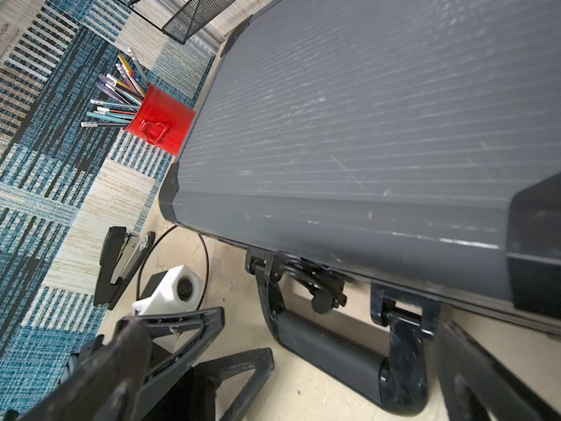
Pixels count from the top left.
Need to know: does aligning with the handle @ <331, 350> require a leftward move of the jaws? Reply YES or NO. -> NO
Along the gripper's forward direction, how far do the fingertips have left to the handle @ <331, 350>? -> The handle @ <331, 350> lies ahead of the gripper tips, along the gripper axis, by 2.4 in.
